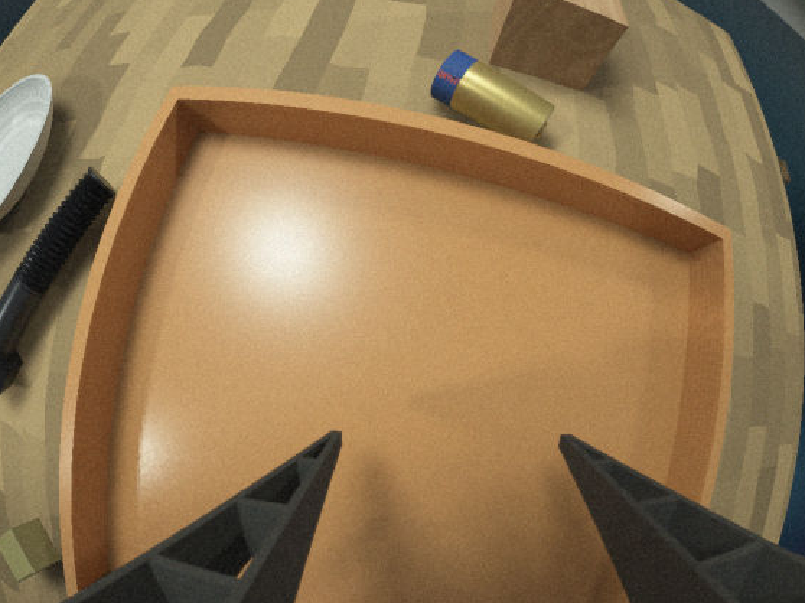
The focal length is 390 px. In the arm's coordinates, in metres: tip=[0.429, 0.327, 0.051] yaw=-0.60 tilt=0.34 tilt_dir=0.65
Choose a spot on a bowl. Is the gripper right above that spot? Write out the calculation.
Bowl: at (16, 159)
Spot straight below the gripper: (435, 427)
Gap right in the image ~ -0.258 m
Gap up in the image ~ 0.126 m
Image right, in the arm's axes = (cos(yaw), sin(yaw)) = (cos(-0.60), sin(-0.60)) = (0.825, -0.565)
Image up, in the arm's axes = (-sin(yaw), cos(yaw)) = (0.565, 0.825)
Move = gap right * image right + gap up * image up = -0.258 * (0.825, -0.565) + 0.126 * (0.565, 0.825) = (-0.142, 0.250) m
Target = tip + move = (0.429, 0.327) + (-0.142, 0.250) = (0.287, 0.577) m
Distance to move = sqrt((-0.142)**2 + 0.250**2) = 0.288 m
Lined up (within 0.02 m)? 0.288 >= 0.02, so no
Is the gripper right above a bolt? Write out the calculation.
Bolt: at (31, 287)
Spot straight below the gripper: (435, 427)
Gap right in the image ~ -0.181 m
Gap up in the image ~ 0.042 m
Image right, in the arm's axes = (cos(yaw), sin(yaw)) = (cos(-0.60), sin(-0.60)) = (0.825, -0.565)
Image up, in the arm's axes = (-sin(yaw), cos(yaw)) = (0.565, 0.825)
Move = gap right * image right + gap up * image up = -0.181 * (0.825, -0.565) + 0.042 * (0.565, 0.825) = (-0.126, 0.137) m
Target = tip + move = (0.429, 0.327) + (-0.126, 0.137) = (0.303, 0.464) m
Distance to move = sqrt((-0.126)**2 + 0.137**2) = 0.186 m
Lined up (within 0.02 m)? 0.186 >= 0.02, so no
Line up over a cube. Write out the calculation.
Cube: at (556, 25)
Spot straight below the gripper: (435, 427)
Gap right in the image ~ 0.047 m
Gap up in the image ~ 0.174 m
Image right, in the arm's axes = (cos(yaw), sin(yaw)) = (cos(-0.60), sin(-0.60)) = (0.825, -0.565)
Image up, in the arm's axes = (-sin(yaw), cos(yaw)) = (0.565, 0.825)
Move = gap right * image right + gap up * image up = 0.047 * (0.825, -0.565) + 0.174 * (0.565, 0.825) = (0.137, 0.117) m
Target = tip + move = (0.429, 0.327) + (0.137, 0.117) = (0.566, 0.444) m
Distance to move = sqrt(0.137**2 + 0.117**2) = 0.180 m
Lined up to begin with (within 0.02 m)? 0.180 >= 0.02, so no
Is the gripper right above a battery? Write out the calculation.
Battery: at (491, 97)
Spot straight below the gripper: (435, 427)
Gap right in the image ~ 0.017 m
Gap up in the image ~ 0.131 m
Image right, in the arm's axes = (cos(yaw), sin(yaw)) = (cos(-0.60), sin(-0.60)) = (0.825, -0.565)
Image up, in the arm's axes = (-sin(yaw), cos(yaw)) = (0.565, 0.825)
Move = gap right * image right + gap up * image up = 0.017 * (0.825, -0.565) + 0.131 * (0.565, 0.825) = (0.088, 0.098) m
Target = tip + move = (0.429, 0.327) + (0.088, 0.098) = (0.517, 0.425) m
Distance to move = sqrt(0.088**2 + 0.098**2) = 0.132 m
Lined up (within 0.02 m)? 0.132 >= 0.02, so no
